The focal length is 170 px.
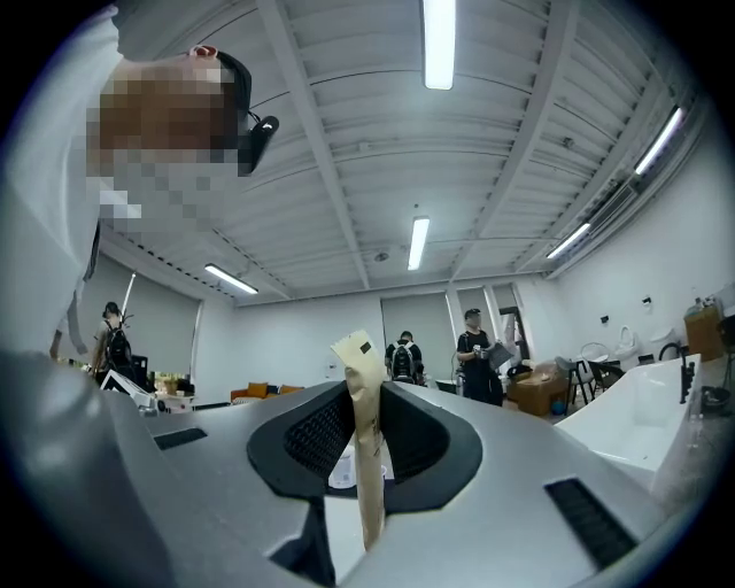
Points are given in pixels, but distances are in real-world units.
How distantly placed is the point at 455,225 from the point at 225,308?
5.66 m

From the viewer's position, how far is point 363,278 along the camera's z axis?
133.73 inches

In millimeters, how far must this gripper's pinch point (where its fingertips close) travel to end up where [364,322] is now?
3804

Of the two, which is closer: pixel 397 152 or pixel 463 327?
pixel 397 152

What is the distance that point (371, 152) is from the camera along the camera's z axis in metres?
1.35

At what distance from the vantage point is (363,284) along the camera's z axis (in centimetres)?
391.0

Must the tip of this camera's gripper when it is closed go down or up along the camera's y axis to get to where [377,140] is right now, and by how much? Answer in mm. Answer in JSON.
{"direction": "up", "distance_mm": 1451}

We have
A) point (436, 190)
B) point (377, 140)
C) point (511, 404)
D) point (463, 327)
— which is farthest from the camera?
point (463, 327)

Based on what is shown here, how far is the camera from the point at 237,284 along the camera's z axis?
2.79 metres

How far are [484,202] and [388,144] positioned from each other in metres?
1.51

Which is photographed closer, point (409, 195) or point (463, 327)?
point (409, 195)

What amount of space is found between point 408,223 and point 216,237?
2.82 metres

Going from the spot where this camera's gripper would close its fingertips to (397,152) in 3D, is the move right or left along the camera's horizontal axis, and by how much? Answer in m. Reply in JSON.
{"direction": "right", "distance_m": 0.290}

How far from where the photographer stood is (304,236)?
239.5 cm

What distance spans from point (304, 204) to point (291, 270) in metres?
1.70

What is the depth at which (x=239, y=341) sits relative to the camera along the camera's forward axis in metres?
3.99

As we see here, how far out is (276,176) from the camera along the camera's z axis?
4.772ft

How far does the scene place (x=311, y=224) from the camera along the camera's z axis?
7.174 ft

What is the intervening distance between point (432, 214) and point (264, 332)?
14.669ft

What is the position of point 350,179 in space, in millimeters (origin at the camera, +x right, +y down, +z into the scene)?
(-182, -1230, 1628)

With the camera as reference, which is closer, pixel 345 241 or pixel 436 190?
pixel 436 190

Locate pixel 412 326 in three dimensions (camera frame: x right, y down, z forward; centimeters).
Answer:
(101.0, 69.2, 382.3)

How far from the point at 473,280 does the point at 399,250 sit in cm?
229.0

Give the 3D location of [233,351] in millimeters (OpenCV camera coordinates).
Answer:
(-3639, 1514, 3903)

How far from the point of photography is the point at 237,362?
12.491 ft

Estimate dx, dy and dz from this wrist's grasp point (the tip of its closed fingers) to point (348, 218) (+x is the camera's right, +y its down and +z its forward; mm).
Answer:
(-226, -977, 1856)

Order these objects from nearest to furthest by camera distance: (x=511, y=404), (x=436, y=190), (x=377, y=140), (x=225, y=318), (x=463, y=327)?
(x=377, y=140) < (x=436, y=190) < (x=511, y=404) < (x=463, y=327) < (x=225, y=318)
